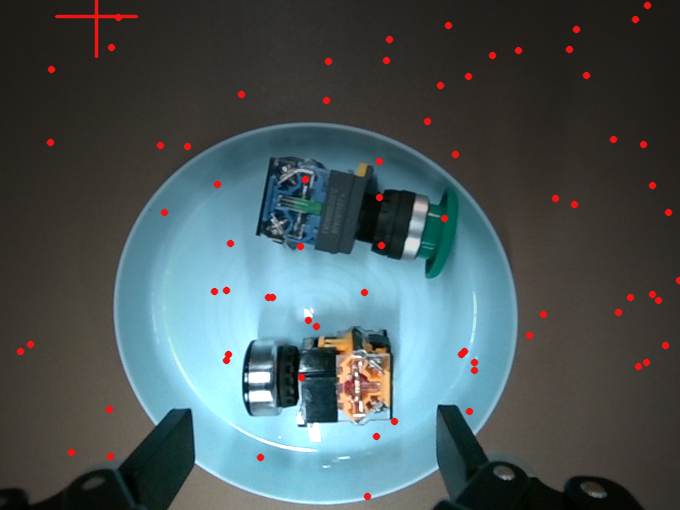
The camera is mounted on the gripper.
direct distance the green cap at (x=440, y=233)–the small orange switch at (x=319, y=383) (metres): 0.083
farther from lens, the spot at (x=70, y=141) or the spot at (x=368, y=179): spot at (x=70, y=141)
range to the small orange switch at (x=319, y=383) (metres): 0.180
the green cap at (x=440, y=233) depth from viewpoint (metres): 0.163
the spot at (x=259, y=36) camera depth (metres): 0.180
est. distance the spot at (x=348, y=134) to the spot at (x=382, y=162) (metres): 0.021
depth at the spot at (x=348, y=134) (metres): 0.169
